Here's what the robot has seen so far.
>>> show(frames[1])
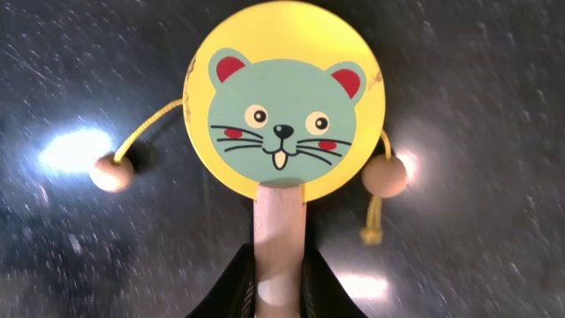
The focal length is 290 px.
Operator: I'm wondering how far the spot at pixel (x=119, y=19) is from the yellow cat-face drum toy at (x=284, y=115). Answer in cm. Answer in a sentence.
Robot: That's roughly 5.7 cm.
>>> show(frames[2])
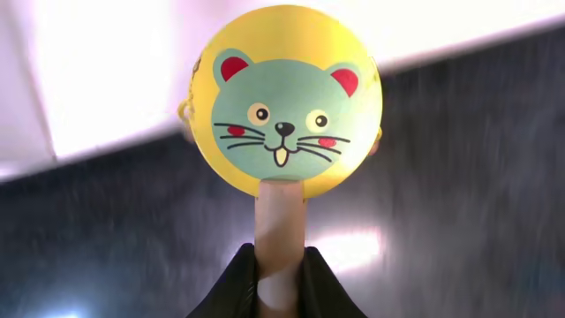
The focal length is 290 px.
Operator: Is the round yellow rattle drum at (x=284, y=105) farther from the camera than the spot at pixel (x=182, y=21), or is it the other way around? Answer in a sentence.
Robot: The spot at pixel (x=182, y=21) is deeper.
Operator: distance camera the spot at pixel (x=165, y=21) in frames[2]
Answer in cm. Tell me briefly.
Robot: About 13.3 cm.
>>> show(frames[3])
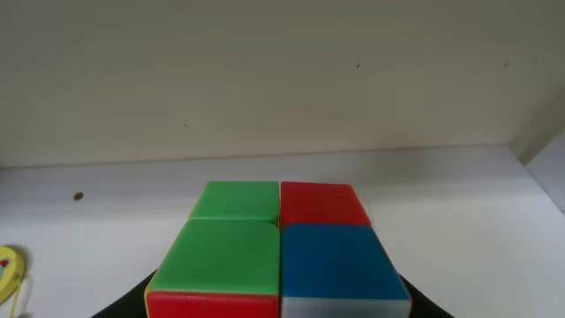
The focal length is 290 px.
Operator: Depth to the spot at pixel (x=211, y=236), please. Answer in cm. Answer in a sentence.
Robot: It's roughly 8.3 cm from the lens.
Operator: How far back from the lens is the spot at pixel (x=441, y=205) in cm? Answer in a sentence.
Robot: That's 26.1 cm.
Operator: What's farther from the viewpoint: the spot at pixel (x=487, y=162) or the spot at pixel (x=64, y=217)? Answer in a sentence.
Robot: The spot at pixel (x=487, y=162) is deeper.
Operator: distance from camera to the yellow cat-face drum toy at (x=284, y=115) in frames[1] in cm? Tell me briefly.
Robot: 7.5 cm from the camera.
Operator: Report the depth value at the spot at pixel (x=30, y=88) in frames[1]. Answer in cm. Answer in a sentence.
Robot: I'd say 9.2 cm.
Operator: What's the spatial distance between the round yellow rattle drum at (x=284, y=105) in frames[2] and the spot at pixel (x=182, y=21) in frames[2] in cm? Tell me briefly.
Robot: About 9.4 cm, straight-line.
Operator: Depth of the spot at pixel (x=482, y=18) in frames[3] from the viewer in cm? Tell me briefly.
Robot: Roughly 20.9 cm from the viewpoint.
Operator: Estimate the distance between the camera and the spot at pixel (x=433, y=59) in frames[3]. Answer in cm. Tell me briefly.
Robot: About 23.1 cm from the camera.
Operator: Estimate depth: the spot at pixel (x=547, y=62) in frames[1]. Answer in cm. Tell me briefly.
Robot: About 7.7 cm.
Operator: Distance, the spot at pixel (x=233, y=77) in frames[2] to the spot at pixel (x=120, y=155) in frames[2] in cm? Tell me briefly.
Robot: About 19.4 cm, straight-line.
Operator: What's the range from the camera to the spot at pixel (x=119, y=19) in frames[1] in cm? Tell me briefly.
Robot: About 8.3 cm from the camera.
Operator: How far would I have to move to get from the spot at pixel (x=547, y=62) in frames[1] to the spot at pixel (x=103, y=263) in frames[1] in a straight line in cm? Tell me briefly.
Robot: Somewhere around 16.2 cm.
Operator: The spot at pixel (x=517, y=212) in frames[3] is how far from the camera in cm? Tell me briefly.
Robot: Depth: 25.7 cm.
